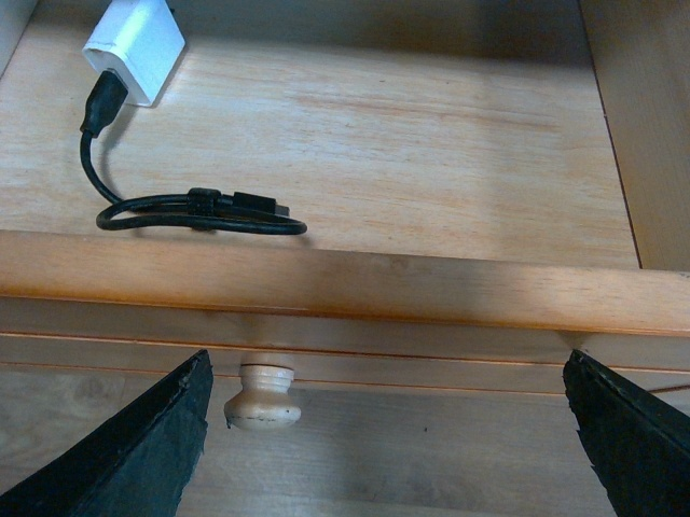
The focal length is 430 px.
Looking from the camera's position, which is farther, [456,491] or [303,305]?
[456,491]

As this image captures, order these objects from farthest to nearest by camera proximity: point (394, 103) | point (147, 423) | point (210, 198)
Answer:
point (394, 103)
point (210, 198)
point (147, 423)

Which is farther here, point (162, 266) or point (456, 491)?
point (456, 491)

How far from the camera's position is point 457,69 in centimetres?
24.7

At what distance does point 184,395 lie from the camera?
0.08 meters

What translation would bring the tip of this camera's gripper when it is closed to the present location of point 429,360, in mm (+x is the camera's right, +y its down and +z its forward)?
(14, 3, 12)

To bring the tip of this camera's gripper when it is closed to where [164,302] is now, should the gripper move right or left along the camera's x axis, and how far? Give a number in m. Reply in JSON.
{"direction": "left", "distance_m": 0.043}

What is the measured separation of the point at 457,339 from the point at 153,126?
0.659 ft

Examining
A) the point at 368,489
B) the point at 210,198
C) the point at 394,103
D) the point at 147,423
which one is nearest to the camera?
the point at 147,423

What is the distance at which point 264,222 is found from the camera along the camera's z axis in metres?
0.19

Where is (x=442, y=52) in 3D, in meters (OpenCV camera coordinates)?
(0.057, -0.125, 0.251)

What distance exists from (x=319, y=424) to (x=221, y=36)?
1.187 ft

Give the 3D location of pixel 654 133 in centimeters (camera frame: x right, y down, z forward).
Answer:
(14.3, -6.1, 19.6)

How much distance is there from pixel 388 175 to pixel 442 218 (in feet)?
0.12

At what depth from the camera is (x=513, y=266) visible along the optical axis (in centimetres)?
8.7

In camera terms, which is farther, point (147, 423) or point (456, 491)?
point (456, 491)

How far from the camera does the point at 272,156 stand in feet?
0.72

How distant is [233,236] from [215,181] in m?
0.04

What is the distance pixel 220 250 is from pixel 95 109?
6.62 inches

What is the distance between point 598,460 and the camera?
87 millimetres

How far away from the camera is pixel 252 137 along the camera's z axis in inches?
8.76

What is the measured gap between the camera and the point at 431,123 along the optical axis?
231 millimetres

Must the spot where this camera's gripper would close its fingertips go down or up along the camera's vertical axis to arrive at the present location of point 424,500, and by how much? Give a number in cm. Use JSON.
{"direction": "down", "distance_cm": 21.2}

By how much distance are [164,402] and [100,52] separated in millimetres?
189

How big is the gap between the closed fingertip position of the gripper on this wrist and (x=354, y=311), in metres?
0.03

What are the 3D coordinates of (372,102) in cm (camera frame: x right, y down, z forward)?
(1.5, -8.8, 23.4)

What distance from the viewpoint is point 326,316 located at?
3.21 inches
